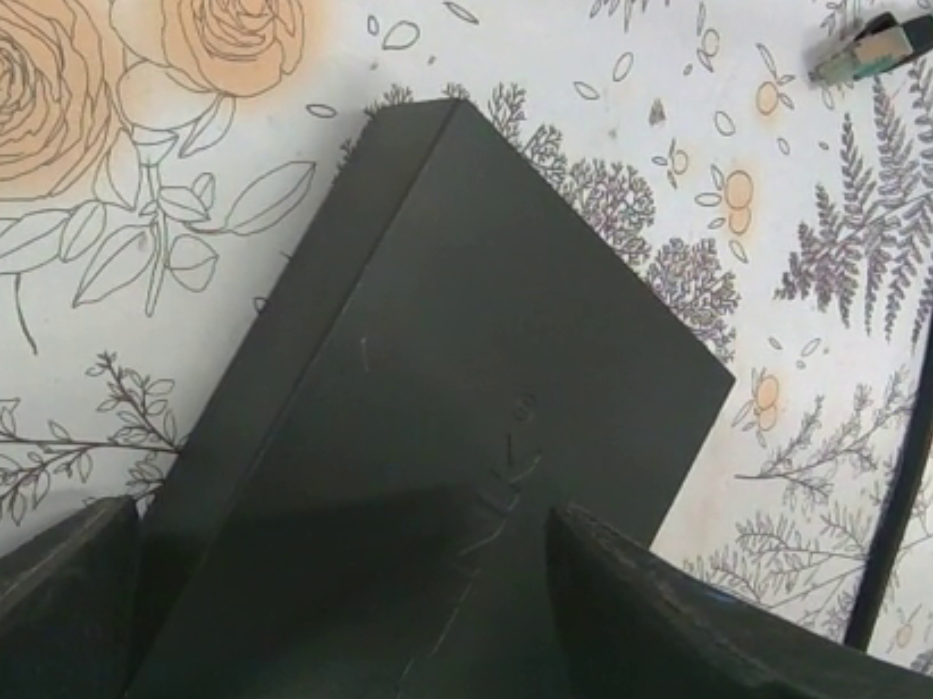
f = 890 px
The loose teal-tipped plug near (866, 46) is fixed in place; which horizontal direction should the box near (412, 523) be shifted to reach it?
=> Right
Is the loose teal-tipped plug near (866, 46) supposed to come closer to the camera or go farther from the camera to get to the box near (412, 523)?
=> Closer
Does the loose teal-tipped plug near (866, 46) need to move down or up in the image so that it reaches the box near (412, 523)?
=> Down
